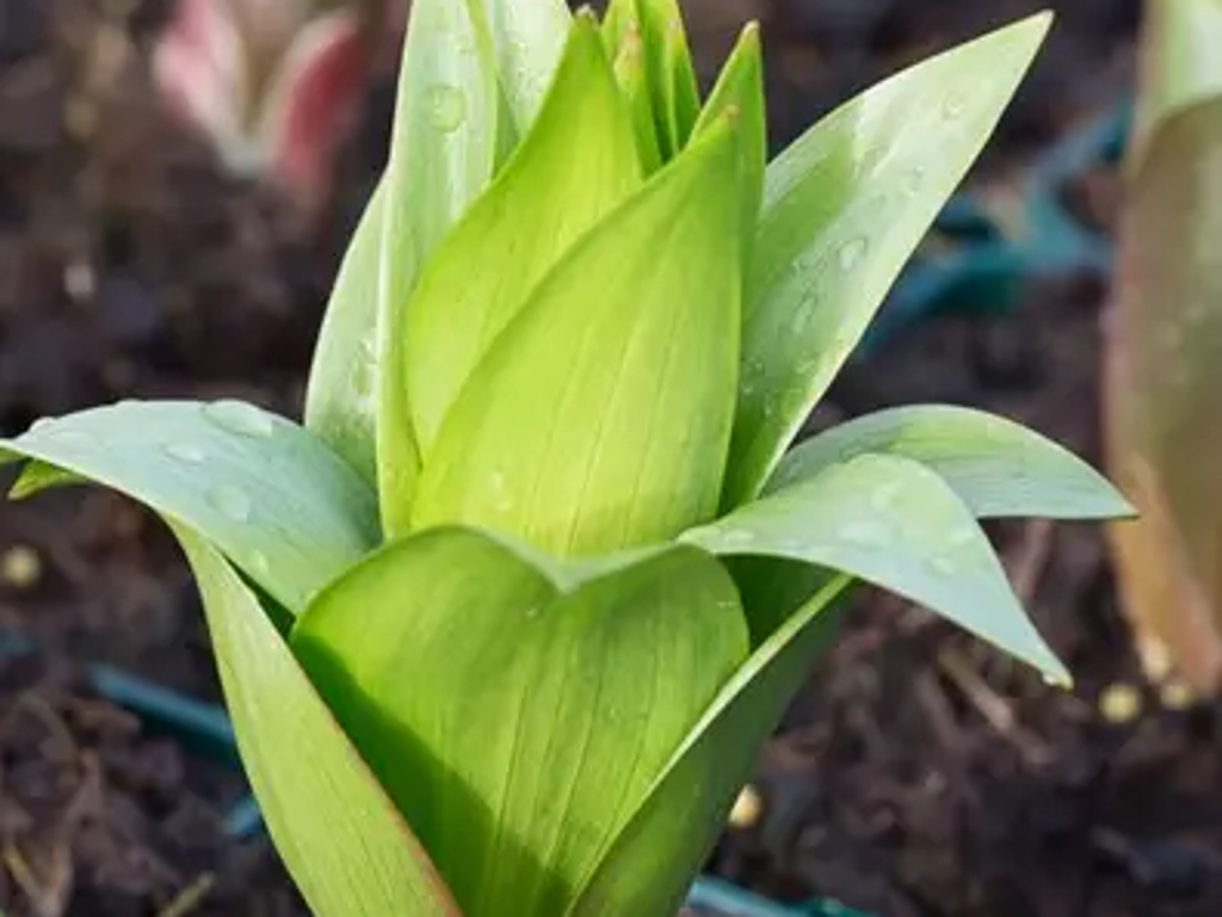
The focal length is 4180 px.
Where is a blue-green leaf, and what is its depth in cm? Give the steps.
Location: (856, 226)
Opposite edges: (726, 498), (1041, 16)
Size in pixels = √((1041 - 726)² + (498 - 16)²) = 576 px
Real size ≈ 7.2 cm
Depth = focal length · real size / size in pixels = 4180 · 7.2 / 576 = 52.2 cm
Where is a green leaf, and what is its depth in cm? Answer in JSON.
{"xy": [458, 103], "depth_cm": 53.5}
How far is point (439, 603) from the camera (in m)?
0.49
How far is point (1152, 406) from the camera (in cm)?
72.7
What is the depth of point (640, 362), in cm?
49.3
